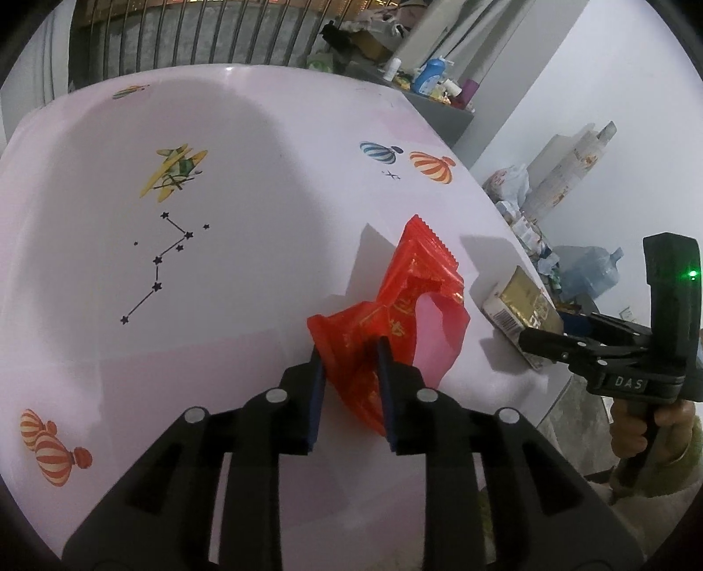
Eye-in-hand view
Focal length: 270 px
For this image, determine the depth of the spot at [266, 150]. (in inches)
Depth: 8.1 inches.

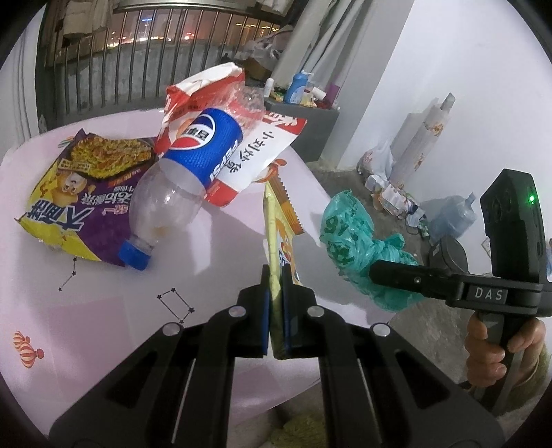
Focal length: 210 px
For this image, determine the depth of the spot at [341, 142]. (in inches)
Depth: 54.9 inches.

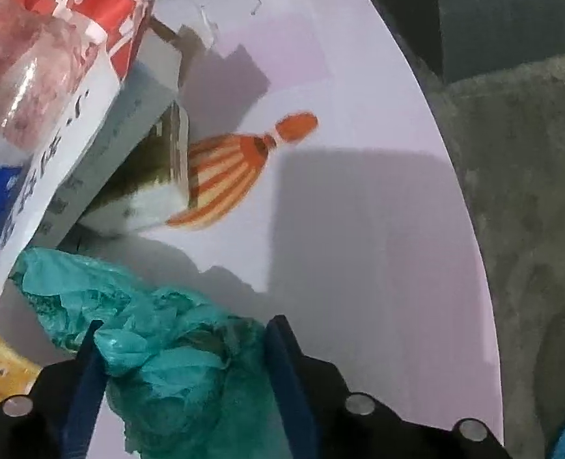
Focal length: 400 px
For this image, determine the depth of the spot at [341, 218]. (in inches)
Depth: 6.7 inches.

